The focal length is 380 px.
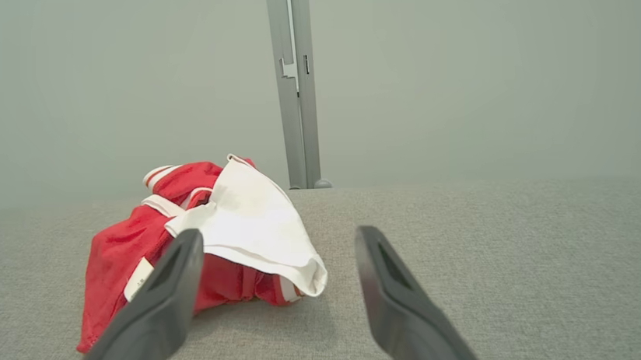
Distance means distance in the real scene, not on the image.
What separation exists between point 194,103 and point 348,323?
0.648 metres

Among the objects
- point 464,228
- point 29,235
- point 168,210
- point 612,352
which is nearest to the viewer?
point 612,352

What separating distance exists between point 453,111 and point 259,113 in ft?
1.238

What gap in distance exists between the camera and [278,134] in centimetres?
81.2

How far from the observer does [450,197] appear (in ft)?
1.525

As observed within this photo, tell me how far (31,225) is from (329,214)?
1.319 ft

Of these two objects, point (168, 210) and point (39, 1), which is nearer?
point (168, 210)

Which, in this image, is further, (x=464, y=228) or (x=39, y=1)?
(x=39, y=1)

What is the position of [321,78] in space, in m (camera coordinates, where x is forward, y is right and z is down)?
(0.775, 0.000, -0.196)

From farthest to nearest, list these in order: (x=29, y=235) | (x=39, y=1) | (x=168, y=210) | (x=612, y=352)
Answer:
(x=39, y=1) > (x=29, y=235) > (x=168, y=210) > (x=612, y=352)

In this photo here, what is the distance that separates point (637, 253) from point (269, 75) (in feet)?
2.025

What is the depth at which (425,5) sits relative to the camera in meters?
0.721

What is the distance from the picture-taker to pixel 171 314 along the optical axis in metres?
0.077

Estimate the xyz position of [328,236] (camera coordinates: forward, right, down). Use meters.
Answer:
(0.385, 0.008, 0.057)

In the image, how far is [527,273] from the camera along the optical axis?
323 millimetres

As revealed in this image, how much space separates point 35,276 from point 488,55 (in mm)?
779

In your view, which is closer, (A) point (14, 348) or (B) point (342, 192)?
(A) point (14, 348)

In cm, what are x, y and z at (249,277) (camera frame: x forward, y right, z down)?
(28.1, -5.3, 7.4)

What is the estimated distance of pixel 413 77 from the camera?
76.8 centimetres

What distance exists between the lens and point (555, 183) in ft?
1.616

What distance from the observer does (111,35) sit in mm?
744

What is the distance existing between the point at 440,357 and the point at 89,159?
96.9cm

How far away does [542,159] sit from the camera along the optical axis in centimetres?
81.8
